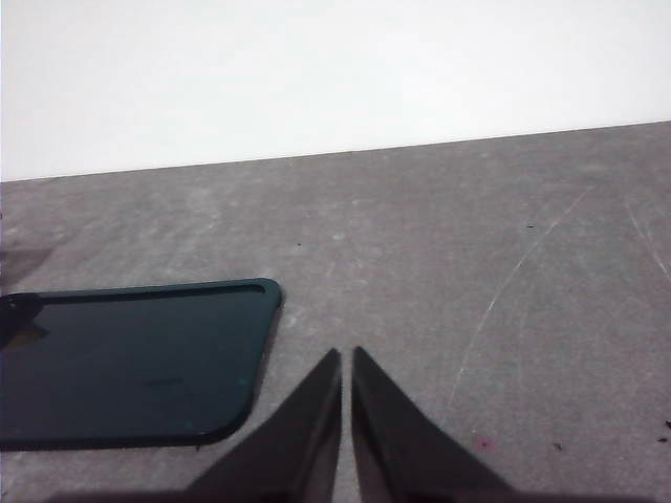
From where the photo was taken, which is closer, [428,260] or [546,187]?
[428,260]

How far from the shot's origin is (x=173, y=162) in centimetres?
73.1

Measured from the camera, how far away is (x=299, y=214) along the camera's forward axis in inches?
21.17

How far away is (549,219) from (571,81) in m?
0.296

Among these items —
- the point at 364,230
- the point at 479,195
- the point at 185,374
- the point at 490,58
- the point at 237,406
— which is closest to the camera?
the point at 237,406

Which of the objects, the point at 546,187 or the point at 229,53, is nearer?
the point at 546,187

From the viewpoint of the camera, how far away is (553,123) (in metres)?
0.677

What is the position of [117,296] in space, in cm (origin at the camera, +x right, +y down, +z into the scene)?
(-19.8, 4.0, 41.6)

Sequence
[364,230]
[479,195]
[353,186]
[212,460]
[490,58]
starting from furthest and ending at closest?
[490,58]
[353,186]
[479,195]
[364,230]
[212,460]

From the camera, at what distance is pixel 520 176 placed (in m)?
0.564

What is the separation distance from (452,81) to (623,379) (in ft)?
1.598

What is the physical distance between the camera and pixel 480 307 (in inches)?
13.91

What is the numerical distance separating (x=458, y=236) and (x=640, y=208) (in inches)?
7.12

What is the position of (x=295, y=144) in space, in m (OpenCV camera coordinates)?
(-0.073, -0.159, 0.708)

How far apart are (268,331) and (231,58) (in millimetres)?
456

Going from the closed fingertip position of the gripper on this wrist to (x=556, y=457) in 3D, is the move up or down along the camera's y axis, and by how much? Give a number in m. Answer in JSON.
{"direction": "down", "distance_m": 0.076}

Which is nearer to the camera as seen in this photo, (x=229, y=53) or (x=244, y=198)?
(x=244, y=198)

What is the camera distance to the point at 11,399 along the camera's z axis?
0.316 meters

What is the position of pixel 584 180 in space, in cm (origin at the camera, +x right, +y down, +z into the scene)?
(27.0, -7.8, 53.2)

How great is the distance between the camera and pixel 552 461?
0.783 ft

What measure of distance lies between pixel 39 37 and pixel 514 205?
0.664 metres

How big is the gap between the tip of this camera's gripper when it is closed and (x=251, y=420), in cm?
18.5

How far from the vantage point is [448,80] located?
2.147 ft

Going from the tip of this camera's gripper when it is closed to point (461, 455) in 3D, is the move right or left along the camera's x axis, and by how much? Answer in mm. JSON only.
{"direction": "right", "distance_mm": 18}

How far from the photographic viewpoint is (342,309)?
371 mm

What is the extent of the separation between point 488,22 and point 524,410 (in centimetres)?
52.8

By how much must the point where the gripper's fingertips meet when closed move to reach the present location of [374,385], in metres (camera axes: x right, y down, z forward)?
(0.005, -0.001, -0.024)
